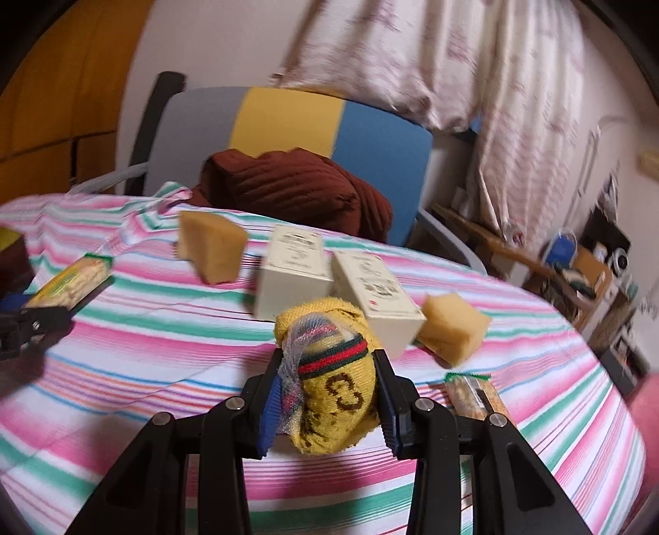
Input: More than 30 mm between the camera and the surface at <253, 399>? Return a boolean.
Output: True
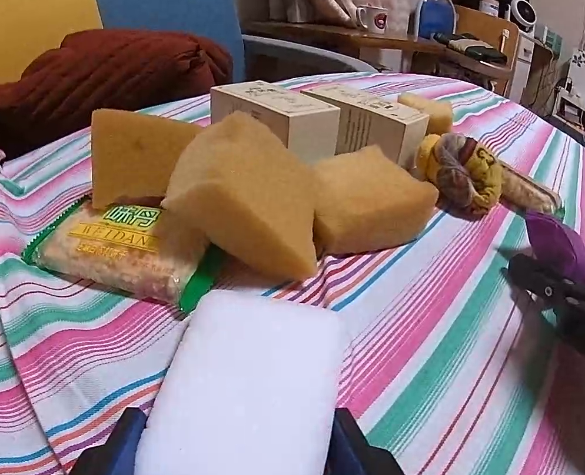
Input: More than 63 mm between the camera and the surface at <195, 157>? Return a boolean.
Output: True
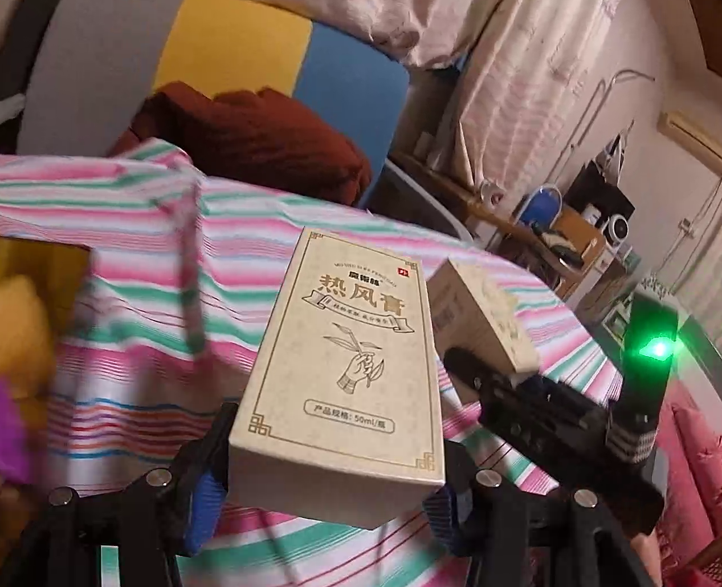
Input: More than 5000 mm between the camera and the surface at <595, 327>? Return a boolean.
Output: False
